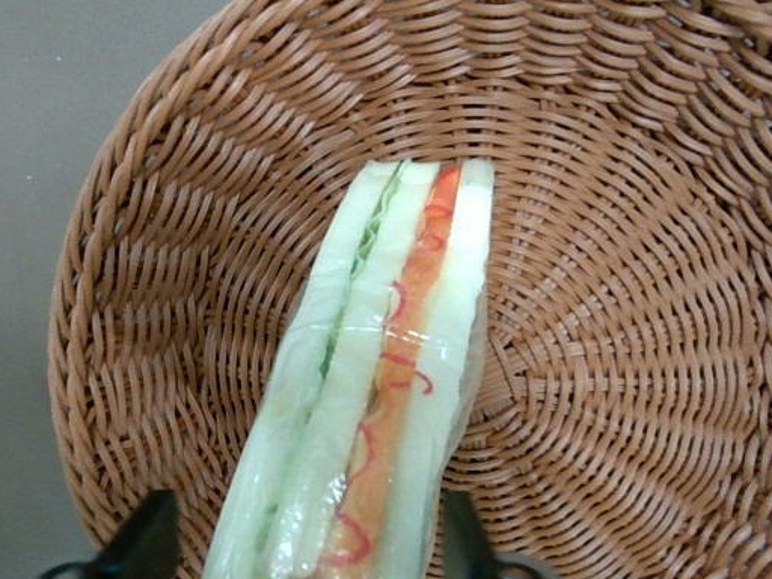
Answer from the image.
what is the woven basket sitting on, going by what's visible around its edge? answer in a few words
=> a plain grey surface
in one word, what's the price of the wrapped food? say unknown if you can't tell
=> unknown
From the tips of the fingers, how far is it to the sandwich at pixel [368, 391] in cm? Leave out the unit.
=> 4.1
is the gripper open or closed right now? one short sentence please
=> the gripper is open, with its two dark fingers apart.
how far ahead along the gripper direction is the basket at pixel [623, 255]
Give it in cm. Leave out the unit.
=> 6.2
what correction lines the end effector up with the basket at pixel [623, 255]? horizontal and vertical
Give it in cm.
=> right 11.1; up 6.8
